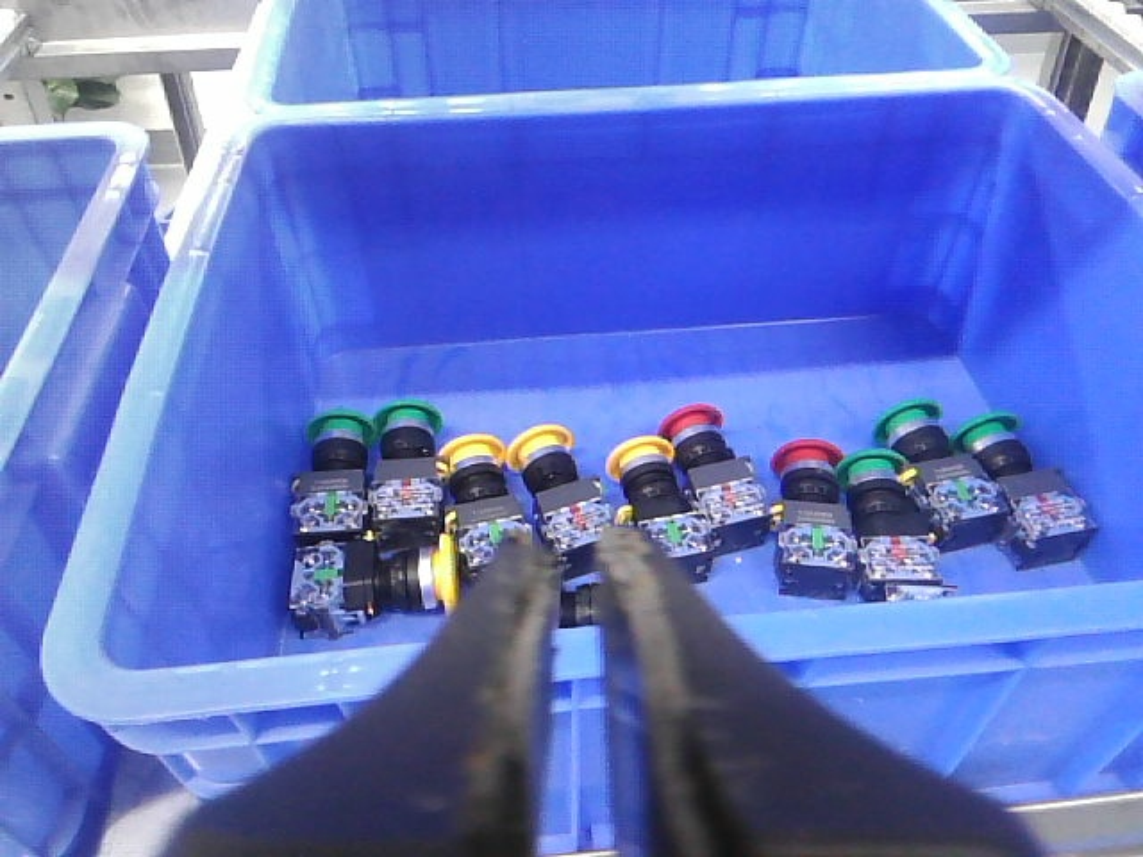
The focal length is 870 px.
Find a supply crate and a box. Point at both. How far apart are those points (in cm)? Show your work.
Supply crate: at (318, 49), depth ≈ 61.8 cm
Box: at (804, 263), depth ≈ 54.3 cm
Difference in the image plane ≈ 35.9 cm
Depth difference = 61.8 - 54.3 = 7.5 cm
Total distance = √(difference in the image plane² + depth difference²) = √(35.9² + 7.5²) = 36.7 cm
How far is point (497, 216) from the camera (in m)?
0.497
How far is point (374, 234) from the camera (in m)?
0.497
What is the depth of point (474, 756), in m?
0.069
